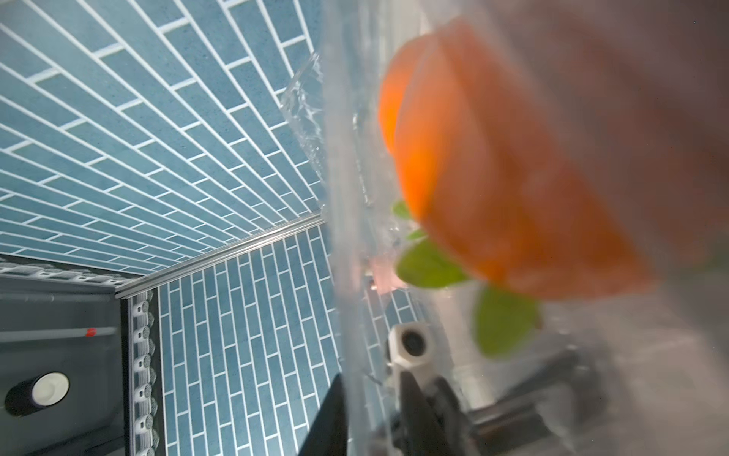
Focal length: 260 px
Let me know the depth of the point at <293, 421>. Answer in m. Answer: 0.706
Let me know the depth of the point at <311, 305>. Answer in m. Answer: 0.779
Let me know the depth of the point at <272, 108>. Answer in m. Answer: 0.444
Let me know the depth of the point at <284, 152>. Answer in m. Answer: 0.544
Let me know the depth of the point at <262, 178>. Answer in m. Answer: 0.596
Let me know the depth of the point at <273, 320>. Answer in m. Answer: 0.782
